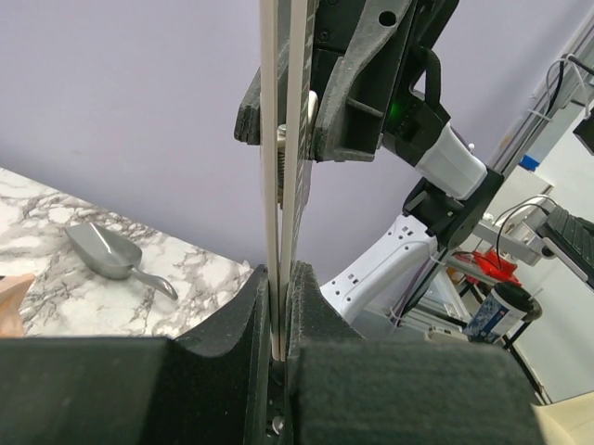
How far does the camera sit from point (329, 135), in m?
Maybe 0.134 metres.
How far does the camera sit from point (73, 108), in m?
Maybe 0.707 metres.
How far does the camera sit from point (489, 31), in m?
Maybe 0.598 metres.
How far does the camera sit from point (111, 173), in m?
Maybe 0.763 metres.
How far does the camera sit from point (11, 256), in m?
Maybe 0.556 metres.
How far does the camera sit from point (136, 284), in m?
Maybe 0.619 metres.
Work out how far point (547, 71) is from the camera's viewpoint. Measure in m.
I'd estimate 0.611 metres.
